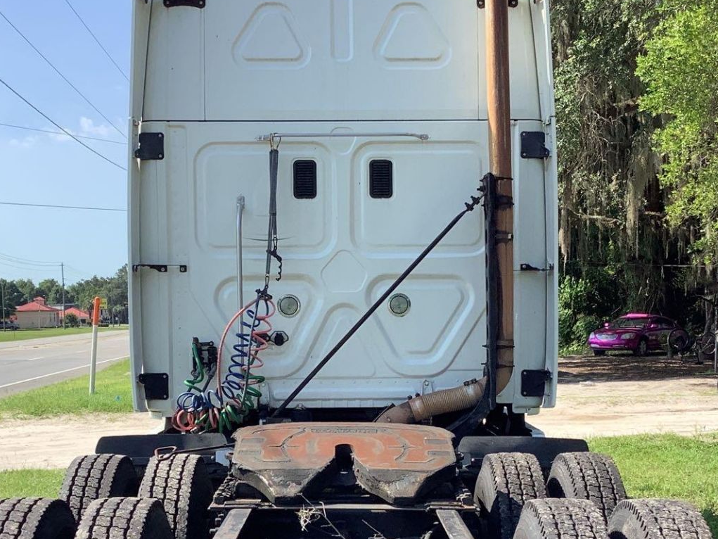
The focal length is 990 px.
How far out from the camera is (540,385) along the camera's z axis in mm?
5182

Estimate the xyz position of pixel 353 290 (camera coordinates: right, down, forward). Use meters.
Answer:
(-0.03, 0.12, 5.24)

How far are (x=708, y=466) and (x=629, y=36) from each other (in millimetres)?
12315

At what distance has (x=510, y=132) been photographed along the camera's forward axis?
201 inches

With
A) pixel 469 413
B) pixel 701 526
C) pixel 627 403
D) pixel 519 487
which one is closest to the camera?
pixel 701 526

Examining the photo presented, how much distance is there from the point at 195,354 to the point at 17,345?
55.4 metres

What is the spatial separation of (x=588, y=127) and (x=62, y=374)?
16514 mm

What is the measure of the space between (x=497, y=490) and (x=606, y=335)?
26.0m

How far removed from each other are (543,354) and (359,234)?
3.83 ft

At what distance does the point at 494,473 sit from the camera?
4080 mm

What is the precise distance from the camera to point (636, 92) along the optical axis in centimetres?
2156

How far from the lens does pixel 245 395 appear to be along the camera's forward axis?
199 inches

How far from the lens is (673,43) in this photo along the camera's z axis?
16670 millimetres

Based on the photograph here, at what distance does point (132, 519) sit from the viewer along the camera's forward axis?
3084 millimetres

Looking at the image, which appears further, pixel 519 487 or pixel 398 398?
pixel 398 398

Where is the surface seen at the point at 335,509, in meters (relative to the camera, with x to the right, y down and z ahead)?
(-0.09, 0.87, 3.54)

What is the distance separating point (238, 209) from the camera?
17.2 feet

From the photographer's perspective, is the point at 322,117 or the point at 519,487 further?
the point at 322,117

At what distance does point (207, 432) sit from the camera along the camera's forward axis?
196 inches

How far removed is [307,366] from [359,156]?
1.14m

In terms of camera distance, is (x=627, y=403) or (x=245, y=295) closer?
(x=245, y=295)

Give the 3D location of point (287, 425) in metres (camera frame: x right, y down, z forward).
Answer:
(-0.32, 0.70, 4.36)

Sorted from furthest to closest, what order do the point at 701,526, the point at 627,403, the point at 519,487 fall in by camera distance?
the point at 627,403 > the point at 519,487 > the point at 701,526
